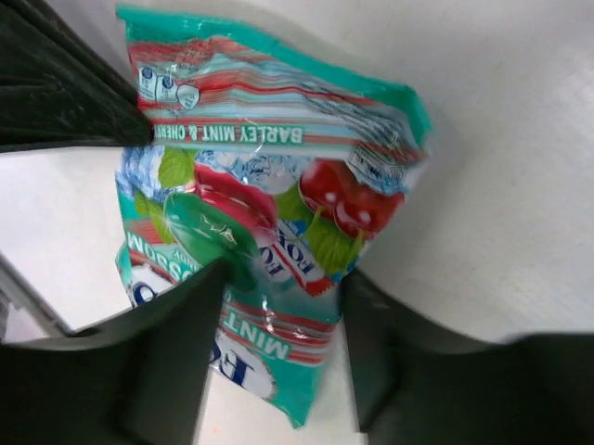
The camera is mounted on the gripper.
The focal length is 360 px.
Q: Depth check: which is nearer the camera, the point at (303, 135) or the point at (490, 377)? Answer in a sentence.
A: Depth-wise, of the point at (303, 135) and the point at (490, 377), the nearer is the point at (490, 377).
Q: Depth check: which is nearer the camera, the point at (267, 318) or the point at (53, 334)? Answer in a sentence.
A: Of the point at (267, 318) and the point at (53, 334), the one in front from the camera's view is the point at (267, 318).
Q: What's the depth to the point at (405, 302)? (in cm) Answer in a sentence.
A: From the viewpoint of this photo, the point at (405, 302) is 14.7 centimetres away.
